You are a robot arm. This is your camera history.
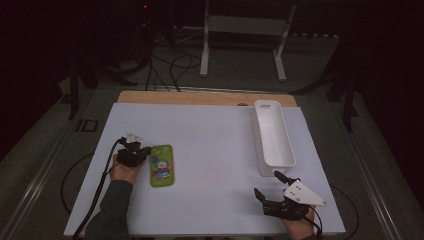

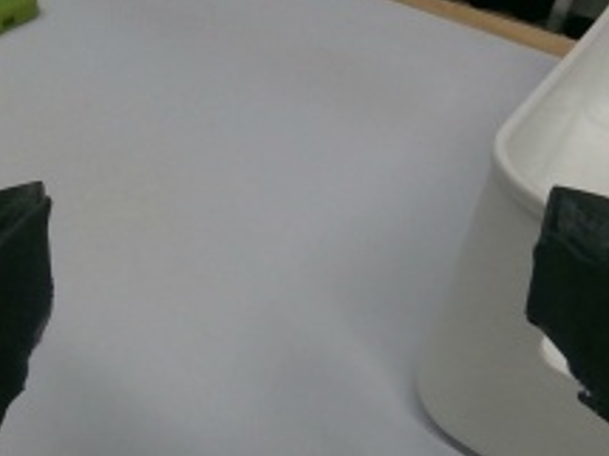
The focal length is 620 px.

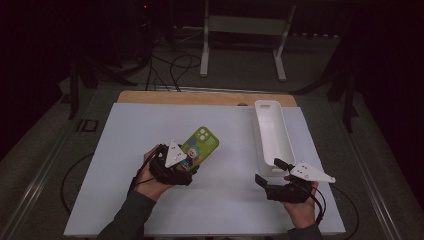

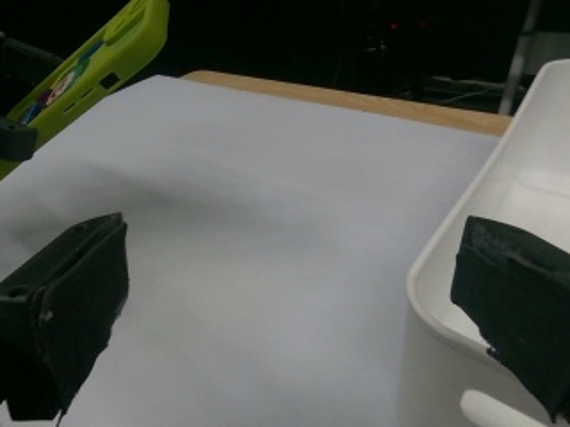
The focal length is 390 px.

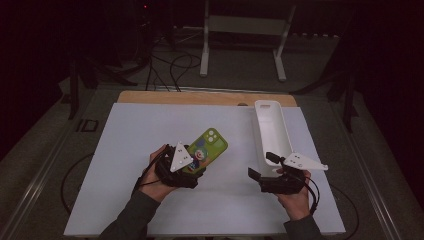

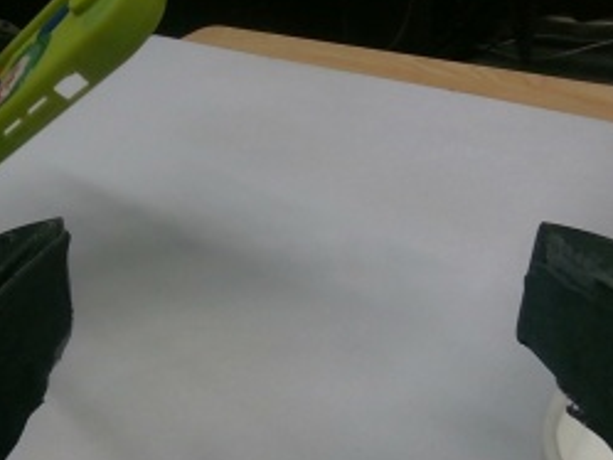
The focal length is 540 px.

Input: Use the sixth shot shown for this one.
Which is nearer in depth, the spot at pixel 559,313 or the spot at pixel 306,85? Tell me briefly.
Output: the spot at pixel 559,313
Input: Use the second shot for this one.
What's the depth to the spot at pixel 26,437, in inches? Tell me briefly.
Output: About 6.9 inches.
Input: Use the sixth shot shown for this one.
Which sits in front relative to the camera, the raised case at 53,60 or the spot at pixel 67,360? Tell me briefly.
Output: The raised case at 53,60 is closer.
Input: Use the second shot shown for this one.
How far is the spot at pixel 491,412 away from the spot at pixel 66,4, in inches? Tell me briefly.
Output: Somewhere around 14.1 inches.
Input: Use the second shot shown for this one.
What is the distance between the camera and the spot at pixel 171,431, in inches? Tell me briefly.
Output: I'd say 7.3 inches.
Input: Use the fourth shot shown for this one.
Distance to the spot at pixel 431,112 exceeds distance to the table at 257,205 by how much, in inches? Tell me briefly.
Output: About 6.3 inches further away.
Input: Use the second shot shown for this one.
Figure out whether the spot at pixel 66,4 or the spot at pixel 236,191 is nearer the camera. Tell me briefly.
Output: The spot at pixel 236,191, it seems.
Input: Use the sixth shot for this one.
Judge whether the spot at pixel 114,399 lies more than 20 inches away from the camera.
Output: nope
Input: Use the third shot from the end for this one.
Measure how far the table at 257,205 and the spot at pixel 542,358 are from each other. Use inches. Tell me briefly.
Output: That's roughly 11.1 inches.
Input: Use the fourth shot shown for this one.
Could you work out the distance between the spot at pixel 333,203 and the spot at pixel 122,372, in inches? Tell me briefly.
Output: About 8.2 inches, straight-line.
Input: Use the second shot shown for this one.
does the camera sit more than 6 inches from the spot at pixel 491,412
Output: yep
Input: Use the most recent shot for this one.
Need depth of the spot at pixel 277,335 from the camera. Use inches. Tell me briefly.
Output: Depth: 10.9 inches.
